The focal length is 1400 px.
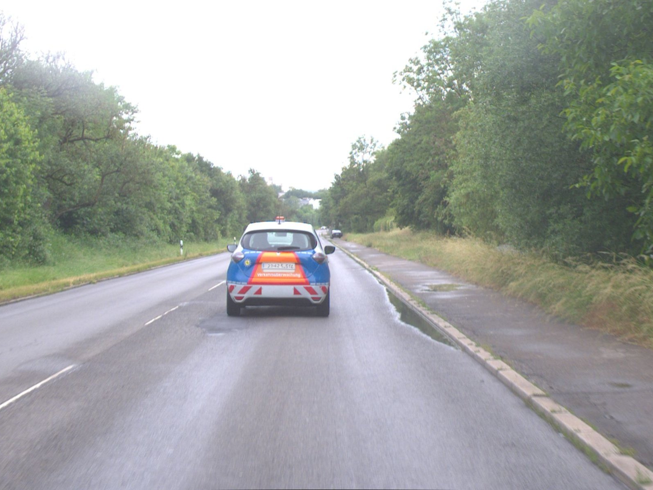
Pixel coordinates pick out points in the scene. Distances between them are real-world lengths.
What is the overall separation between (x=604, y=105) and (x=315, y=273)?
647 cm

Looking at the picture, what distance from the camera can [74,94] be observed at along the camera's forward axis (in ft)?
196

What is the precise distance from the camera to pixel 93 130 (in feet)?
226

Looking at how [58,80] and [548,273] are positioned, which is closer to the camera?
[548,273]

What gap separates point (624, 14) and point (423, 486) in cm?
1275

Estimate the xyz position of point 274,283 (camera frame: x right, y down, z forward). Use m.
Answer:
(-0.82, 0.61, 21.92)

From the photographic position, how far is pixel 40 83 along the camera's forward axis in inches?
2286

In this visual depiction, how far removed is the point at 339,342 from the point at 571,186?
10887 millimetres

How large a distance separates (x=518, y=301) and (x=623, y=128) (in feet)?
20.7

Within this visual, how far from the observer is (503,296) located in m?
26.6

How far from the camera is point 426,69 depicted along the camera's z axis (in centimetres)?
7906

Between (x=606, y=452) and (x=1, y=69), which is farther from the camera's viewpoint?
(x=1, y=69)

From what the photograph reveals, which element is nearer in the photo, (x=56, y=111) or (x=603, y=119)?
(x=603, y=119)

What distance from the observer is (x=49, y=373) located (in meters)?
13.9

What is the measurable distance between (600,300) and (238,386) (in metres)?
8.67

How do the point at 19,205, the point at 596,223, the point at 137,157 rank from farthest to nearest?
the point at 137,157, the point at 19,205, the point at 596,223

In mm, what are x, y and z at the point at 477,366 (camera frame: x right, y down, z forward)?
(1607, 1283, 14900)

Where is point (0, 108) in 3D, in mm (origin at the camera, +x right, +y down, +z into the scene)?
(-10796, -4472, 46225)

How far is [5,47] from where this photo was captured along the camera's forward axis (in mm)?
59815

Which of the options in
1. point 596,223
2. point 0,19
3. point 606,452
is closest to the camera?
point 606,452

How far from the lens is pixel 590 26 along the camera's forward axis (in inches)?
802

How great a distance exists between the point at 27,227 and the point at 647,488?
46.6 metres

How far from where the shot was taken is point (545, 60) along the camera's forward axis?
2590cm
